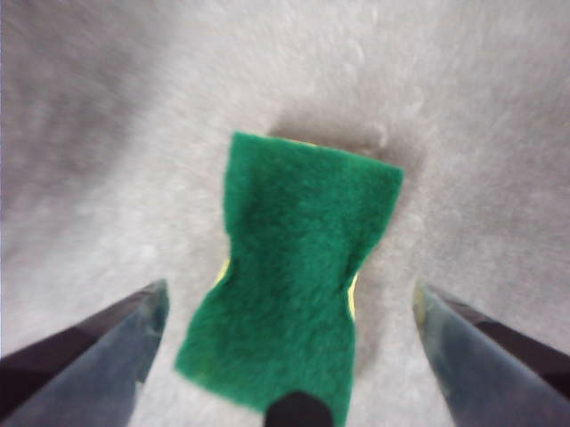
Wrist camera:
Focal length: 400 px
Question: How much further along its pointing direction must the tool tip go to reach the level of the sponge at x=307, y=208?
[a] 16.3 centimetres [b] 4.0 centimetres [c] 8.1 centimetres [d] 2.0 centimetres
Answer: [d] 2.0 centimetres

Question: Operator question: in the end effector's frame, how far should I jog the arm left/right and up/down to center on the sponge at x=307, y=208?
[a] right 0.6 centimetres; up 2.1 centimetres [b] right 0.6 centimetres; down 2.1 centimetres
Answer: [a] right 0.6 centimetres; up 2.1 centimetres

